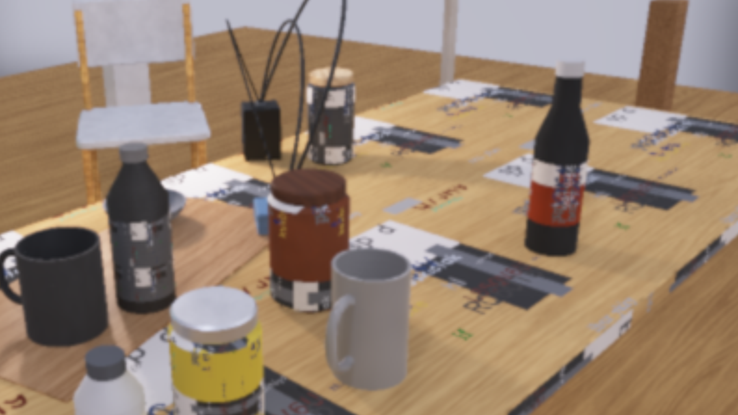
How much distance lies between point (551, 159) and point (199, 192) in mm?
505

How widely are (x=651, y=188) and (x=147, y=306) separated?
75.8 centimetres

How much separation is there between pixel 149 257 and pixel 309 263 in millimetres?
168

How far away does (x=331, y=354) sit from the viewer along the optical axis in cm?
72.4

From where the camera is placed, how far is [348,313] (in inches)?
29.35

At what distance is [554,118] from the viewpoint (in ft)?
3.280

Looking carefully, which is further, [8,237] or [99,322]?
[8,237]

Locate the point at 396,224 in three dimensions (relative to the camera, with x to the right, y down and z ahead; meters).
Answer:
(0.034, 0.023, 1.127)

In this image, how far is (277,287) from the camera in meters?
0.892

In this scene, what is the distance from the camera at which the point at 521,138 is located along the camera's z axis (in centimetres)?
148.6

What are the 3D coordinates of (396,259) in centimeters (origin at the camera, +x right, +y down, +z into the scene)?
(2.4, 4.8, 78.3)

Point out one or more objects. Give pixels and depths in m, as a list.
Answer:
- jar [218,382]: 0.603 m
- bottle [558,168]: 1.006 m

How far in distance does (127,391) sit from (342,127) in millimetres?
781

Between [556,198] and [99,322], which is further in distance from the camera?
[556,198]

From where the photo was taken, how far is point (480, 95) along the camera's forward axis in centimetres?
175.4

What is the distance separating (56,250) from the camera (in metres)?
0.849

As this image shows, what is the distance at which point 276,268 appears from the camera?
88.6cm
